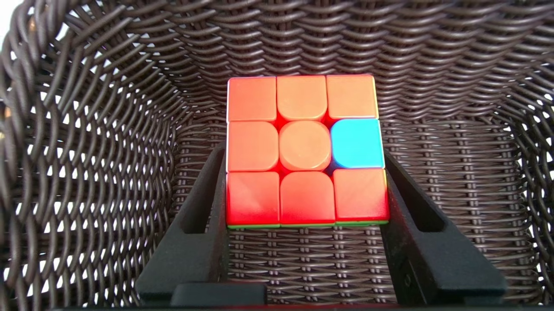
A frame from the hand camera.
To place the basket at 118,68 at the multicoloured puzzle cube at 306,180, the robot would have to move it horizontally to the right in the image.
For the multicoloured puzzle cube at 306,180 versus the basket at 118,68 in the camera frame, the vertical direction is down.
